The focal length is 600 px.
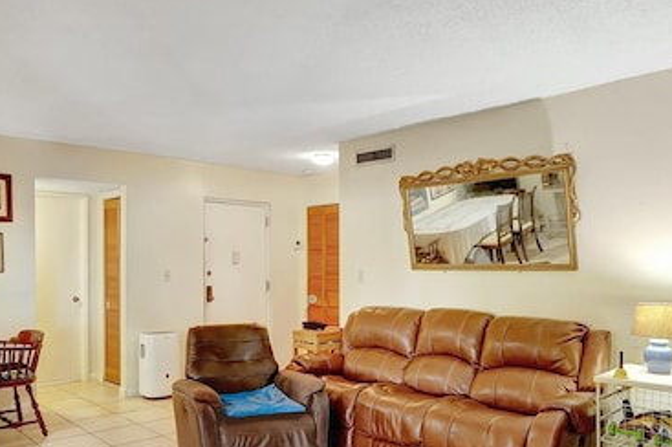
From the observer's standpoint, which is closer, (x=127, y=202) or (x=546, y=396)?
(x=546, y=396)

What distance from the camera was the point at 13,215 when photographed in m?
4.86

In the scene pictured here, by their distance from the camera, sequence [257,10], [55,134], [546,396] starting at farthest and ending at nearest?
[55,134]
[546,396]
[257,10]

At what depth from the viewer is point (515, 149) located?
4293mm

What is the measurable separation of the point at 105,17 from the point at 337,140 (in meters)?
2.82

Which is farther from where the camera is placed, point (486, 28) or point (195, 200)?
point (195, 200)

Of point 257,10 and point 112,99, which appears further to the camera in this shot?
point 112,99

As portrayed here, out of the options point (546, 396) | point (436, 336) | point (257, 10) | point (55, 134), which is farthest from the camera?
point (55, 134)

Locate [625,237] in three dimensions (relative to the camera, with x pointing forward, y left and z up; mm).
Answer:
(3815, -1706, -98)

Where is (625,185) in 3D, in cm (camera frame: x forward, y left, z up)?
(383, -170, 21)

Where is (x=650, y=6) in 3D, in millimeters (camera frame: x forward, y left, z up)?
(2855, -1332, 914)

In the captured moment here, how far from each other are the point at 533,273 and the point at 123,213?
3.69 meters

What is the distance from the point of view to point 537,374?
3559mm

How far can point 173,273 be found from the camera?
19.6 feet

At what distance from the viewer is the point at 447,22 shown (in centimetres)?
294

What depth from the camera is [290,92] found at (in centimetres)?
388

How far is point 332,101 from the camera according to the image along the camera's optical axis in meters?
4.12

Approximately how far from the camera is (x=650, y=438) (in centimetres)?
326

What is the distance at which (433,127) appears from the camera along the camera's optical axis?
4.76 m

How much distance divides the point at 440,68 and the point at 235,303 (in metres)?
3.88

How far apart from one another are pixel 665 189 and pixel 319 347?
3.05 meters

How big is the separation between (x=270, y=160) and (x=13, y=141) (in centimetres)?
240

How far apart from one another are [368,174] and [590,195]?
71.0 inches
